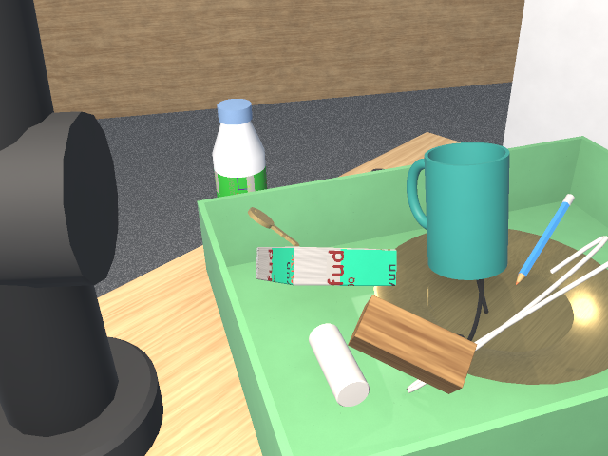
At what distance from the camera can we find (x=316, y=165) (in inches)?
111.61

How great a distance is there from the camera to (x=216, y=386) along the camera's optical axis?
0.46 meters

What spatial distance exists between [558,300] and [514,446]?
214mm

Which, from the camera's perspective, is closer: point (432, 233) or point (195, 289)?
point (432, 233)

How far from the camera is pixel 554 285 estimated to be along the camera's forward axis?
44.1cm

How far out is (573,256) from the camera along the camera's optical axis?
465mm

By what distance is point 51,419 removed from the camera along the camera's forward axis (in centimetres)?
37.2

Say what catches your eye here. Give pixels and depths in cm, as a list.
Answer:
- block [413, 345]: 40.4 cm
- mug [464, 208]: 49.2 cm
- pencil [545, 237]: 55.8 cm

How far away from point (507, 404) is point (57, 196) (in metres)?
0.32

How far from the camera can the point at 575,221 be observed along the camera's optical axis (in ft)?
2.07

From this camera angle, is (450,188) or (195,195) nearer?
(450,188)

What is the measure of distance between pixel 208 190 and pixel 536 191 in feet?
6.95

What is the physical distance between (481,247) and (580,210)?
21.1cm

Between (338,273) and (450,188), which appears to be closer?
(338,273)

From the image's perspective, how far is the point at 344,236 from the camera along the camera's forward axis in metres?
0.60

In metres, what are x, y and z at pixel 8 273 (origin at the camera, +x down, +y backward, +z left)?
(0.022, -0.305, 0.146)

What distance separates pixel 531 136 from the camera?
3.320 ft

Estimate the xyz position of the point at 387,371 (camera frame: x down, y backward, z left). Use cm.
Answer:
(10.7, -46.0, -6.2)
